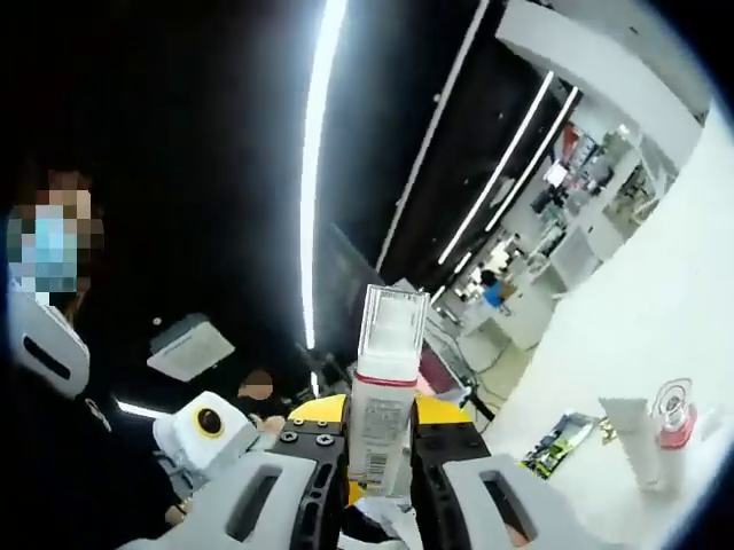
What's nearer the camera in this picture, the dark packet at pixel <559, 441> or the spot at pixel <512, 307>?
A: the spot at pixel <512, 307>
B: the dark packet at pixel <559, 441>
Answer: B
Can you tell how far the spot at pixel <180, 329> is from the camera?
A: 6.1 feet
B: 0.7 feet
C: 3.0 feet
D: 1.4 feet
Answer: A
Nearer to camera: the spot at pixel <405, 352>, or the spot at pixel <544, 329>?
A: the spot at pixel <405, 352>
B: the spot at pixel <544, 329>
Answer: A
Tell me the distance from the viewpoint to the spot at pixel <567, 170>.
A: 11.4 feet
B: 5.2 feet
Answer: A
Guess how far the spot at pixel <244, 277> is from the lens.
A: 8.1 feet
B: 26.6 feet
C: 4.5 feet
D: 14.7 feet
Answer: A
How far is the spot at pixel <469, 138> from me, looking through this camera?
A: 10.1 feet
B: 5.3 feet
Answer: A
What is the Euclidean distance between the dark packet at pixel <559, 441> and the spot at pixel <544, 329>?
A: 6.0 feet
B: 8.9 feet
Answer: B
